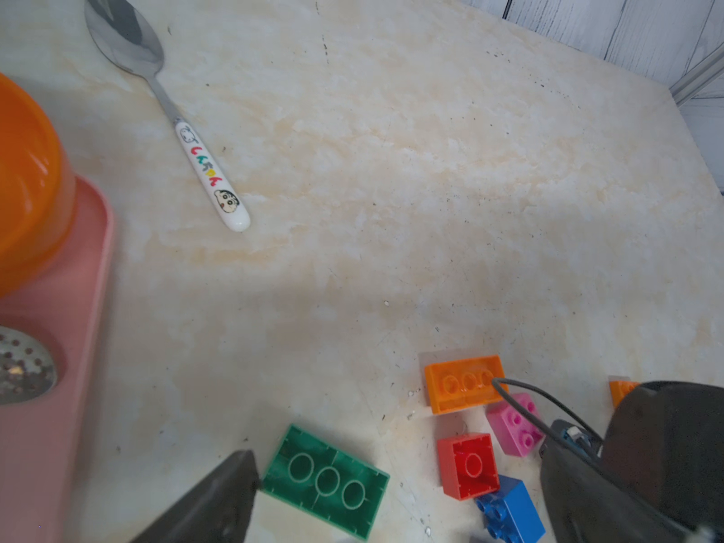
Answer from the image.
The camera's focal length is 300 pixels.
Rotate this image 180 degrees: would the long green brick at (x=326, y=480) then appear higher than the orange brick at (x=463, y=383)?
Answer: yes
Suppose a robot drags the pink brick at (x=514, y=431) a little to the left. Relative to the image, is that away from the centre or toward the centre?
Answer: toward the centre
Someone faces the lens and wants the blue brick at (x=512, y=509). Starting from the long green brick at (x=326, y=480), which way should they reach, their right or left?
Answer: left
If a strip of tape covers one side edge of the picture far enough to hide the long green brick at (x=326, y=480) but not the orange brick at (x=463, y=383), which edge is it on: left or right?
Answer: left
Is nudging the red brick at (x=466, y=465) to the right in the camera frame the way to close the gap between it and the gripper?
Answer: no
